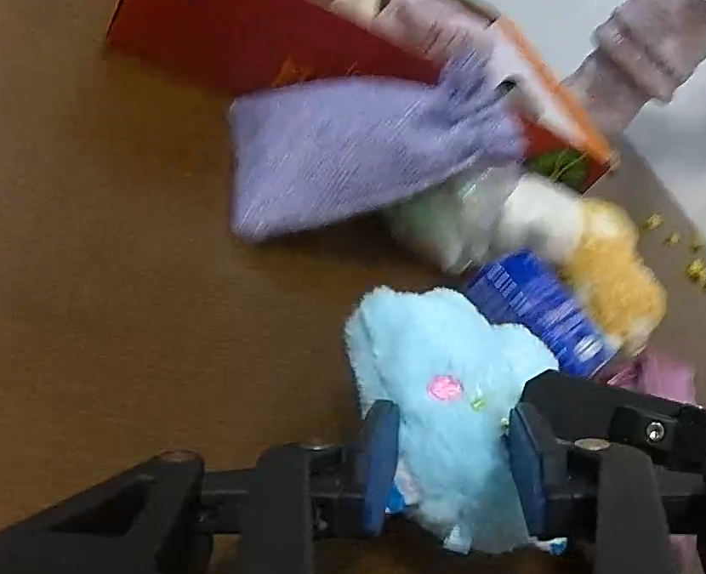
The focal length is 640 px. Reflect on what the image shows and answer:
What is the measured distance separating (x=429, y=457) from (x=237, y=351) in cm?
8.8

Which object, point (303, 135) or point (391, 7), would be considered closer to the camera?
point (303, 135)

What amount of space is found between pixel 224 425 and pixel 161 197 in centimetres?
9.6

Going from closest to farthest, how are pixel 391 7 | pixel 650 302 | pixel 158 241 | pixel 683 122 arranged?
pixel 158 241 → pixel 650 302 → pixel 391 7 → pixel 683 122

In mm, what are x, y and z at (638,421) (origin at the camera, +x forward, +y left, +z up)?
(145, -70, -34)

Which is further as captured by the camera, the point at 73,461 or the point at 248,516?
the point at 73,461

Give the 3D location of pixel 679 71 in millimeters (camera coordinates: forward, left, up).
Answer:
(678, -396, 269)

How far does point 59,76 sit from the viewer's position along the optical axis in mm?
244

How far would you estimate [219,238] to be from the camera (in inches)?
9.55

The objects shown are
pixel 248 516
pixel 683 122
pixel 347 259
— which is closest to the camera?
pixel 248 516

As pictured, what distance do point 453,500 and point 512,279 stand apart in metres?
0.18

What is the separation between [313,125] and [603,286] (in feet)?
0.62

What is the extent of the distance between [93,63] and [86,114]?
40mm

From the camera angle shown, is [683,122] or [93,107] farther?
[683,122]

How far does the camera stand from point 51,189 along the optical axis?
0.21 metres

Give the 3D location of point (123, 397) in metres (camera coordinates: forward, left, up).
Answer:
(0.175, 0.067, -0.032)

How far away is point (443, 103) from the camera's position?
0.26m

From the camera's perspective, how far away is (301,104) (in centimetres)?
25.5

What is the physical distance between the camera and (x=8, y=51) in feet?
0.76

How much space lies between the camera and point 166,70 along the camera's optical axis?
29.1cm

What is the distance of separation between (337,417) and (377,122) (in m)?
0.11

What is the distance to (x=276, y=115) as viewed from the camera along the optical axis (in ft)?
0.86

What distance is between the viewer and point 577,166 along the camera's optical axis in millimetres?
397
